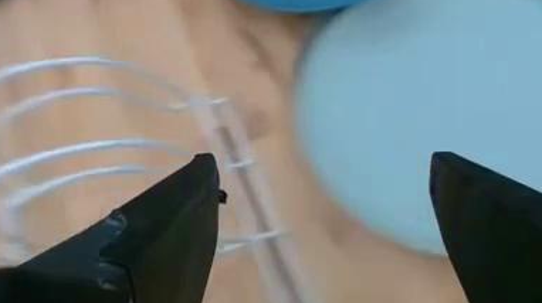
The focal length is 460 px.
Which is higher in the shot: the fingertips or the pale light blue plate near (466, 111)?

the pale light blue plate near (466, 111)

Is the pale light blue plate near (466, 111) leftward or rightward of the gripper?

right

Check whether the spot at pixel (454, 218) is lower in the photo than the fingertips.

yes

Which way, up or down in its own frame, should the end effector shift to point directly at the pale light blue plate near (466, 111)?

down

